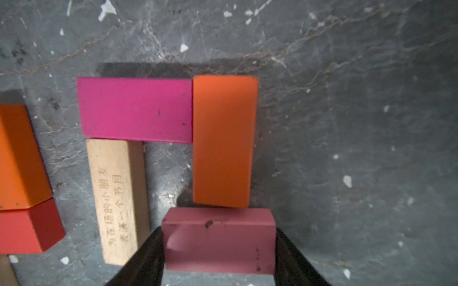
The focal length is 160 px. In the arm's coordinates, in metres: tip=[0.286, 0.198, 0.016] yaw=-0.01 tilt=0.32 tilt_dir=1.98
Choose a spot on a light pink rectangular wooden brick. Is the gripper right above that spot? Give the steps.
Light pink rectangular wooden brick: at (219, 243)
Where the gripper would land: (221, 234)
Offset right in the picture ≈ 0.000 m
Offset up in the picture ≈ 0.004 m
Picture right, in the arm's axes = (cos(yaw), sin(yaw)) = (cos(-0.01), sin(-0.01)) = (1.000, -0.010)
Picture up, in the arm's axes = (-sin(yaw), cos(yaw)) = (0.010, 1.000)
Move = offset right * picture right + offset up * picture up = 0.000 * (1.000, -0.010) + 0.004 * (0.010, 1.000) = (0.000, 0.004) m
Target = tip + move = (0.286, 0.198) + (0.000, 0.004) = (0.286, 0.202) m
Length of the move = sqrt(0.000^2 + 0.004^2) = 0.004 m
Lined up (within 0.02 m)? 0.004 < 0.02, so yes
